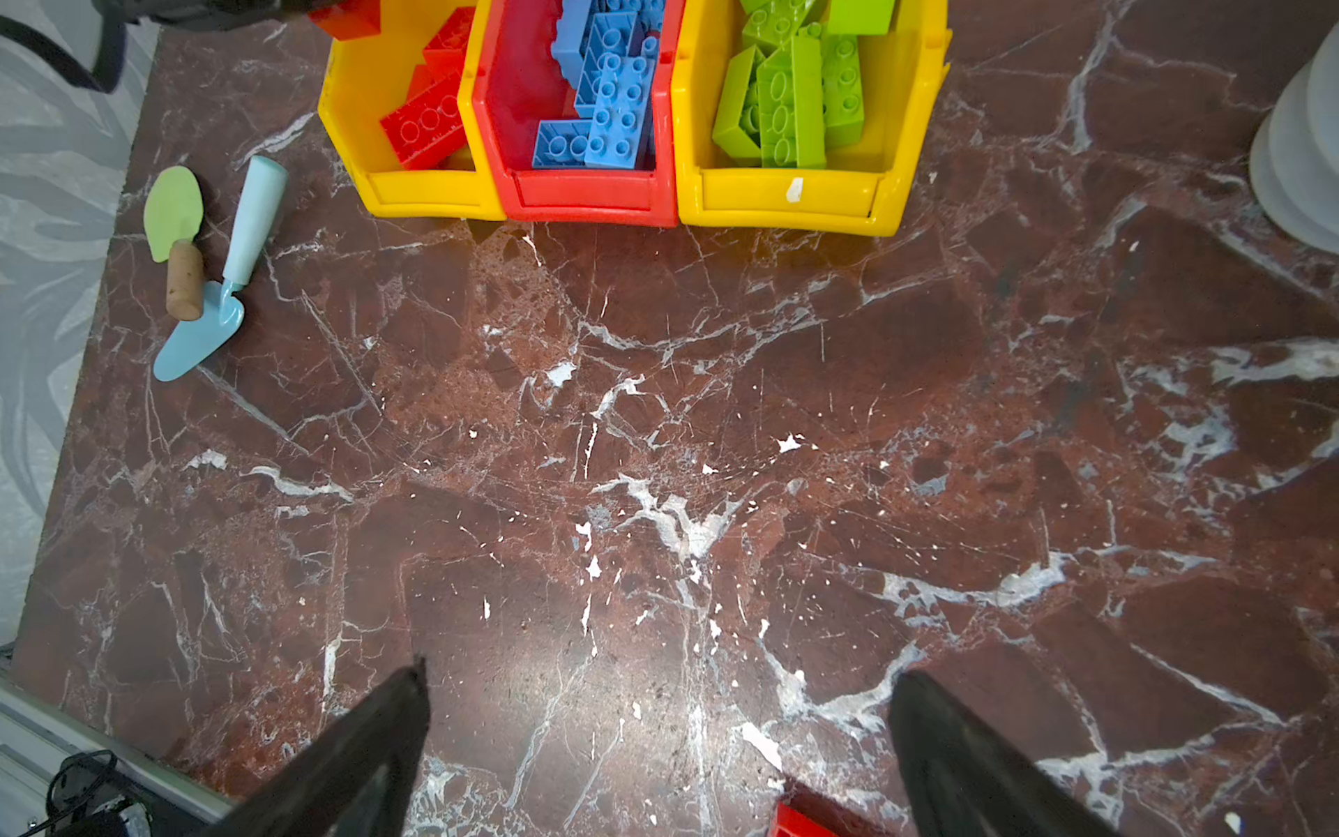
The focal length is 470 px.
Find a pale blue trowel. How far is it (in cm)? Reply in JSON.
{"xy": [197, 335], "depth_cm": 41.0}
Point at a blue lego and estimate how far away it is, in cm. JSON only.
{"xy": [565, 134], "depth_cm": 32.1}
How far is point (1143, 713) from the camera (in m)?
0.220
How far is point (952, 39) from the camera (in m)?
0.278
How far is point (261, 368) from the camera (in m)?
0.406
